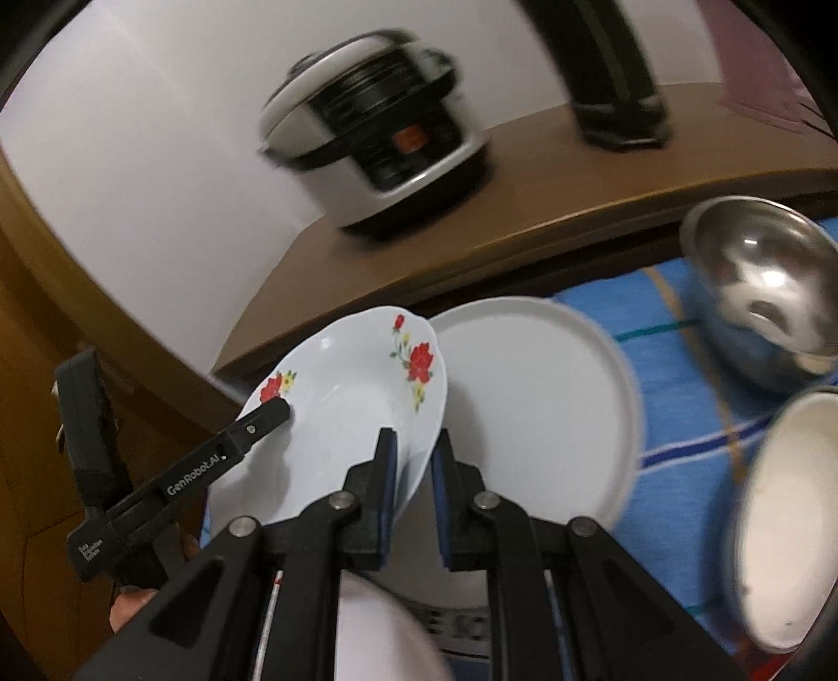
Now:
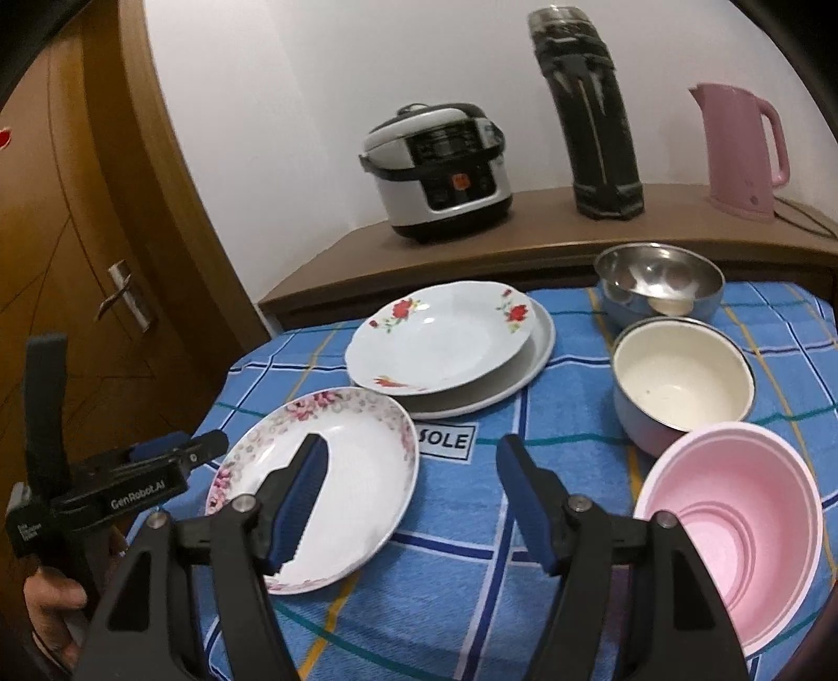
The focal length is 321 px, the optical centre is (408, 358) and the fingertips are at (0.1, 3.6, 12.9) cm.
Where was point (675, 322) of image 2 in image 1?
[835, 396]
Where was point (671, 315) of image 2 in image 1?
[824, 376]
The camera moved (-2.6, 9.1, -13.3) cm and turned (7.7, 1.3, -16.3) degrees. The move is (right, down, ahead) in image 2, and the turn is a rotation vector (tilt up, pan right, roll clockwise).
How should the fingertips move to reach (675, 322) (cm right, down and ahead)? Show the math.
Match in image 1: (835, 396)
Lens distortion: too large to triangulate
Depth by eye ≈ 16.7 cm
Right of the camera ≈ 18.8 cm
Down from the camera ≈ -2.5 cm
From the fingertips = (right, down, depth) - fingertips = (18.8, -2.5, 16.7) - (0.1, 3.6, 12.9) = (18.7, -6.1, 3.8) cm
Between the fingers? no
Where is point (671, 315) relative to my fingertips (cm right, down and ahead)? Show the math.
Match in image 1: (824, 376)
Lens distortion: too large to triangulate
Depth by eye ≈ 17.2 cm
Right of the camera ≈ 18.9 cm
Down from the camera ≈ -3.1 cm
From the fingertips = (right, down, depth) - fingertips = (18.9, -3.1, 17.2) - (0.1, 3.6, 12.9) = (18.8, -6.7, 4.3) cm
Between the fingers? no
